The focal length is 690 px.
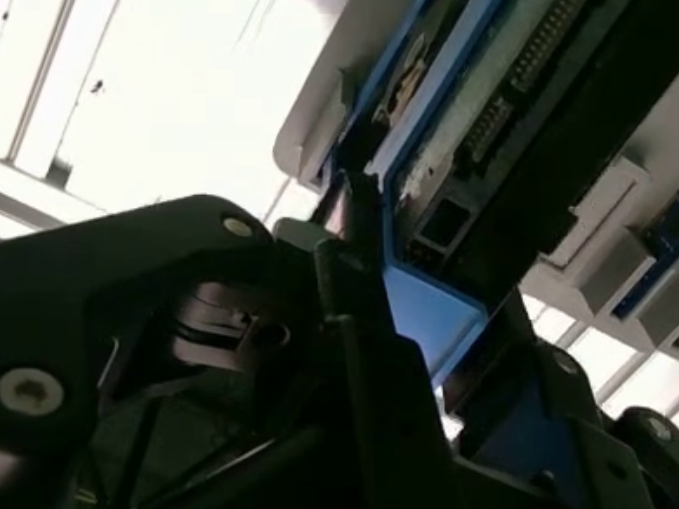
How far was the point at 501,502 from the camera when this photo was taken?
0.084 metres

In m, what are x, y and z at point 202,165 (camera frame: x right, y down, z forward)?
(-0.056, -0.036, 0.289)

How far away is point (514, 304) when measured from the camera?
0.137 meters

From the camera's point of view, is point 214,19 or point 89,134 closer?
point 214,19

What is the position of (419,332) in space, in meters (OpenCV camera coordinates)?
(0.015, 0.014, 0.125)

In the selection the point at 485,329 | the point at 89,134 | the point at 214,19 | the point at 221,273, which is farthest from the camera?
the point at 89,134

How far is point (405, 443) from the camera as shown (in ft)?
0.252

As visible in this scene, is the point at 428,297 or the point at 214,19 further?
the point at 214,19

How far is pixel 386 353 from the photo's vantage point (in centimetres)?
9.1

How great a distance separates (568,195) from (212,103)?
0.193m

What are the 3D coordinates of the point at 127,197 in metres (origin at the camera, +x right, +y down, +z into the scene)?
(-0.089, -0.024, 0.295)

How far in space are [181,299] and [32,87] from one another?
0.683 feet

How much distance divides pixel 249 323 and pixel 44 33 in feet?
0.663

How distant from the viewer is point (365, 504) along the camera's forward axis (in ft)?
0.218

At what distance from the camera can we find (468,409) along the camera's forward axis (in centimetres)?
13.1

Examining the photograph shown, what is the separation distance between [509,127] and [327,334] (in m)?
0.046

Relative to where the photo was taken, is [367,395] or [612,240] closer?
[367,395]

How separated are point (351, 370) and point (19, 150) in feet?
0.804

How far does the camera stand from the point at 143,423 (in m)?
1.262

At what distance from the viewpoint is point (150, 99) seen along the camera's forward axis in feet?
0.903

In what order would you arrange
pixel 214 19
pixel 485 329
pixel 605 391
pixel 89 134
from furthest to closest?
1. pixel 605 391
2. pixel 89 134
3. pixel 214 19
4. pixel 485 329

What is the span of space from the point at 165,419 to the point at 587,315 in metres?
1.136

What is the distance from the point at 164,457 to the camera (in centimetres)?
127.0
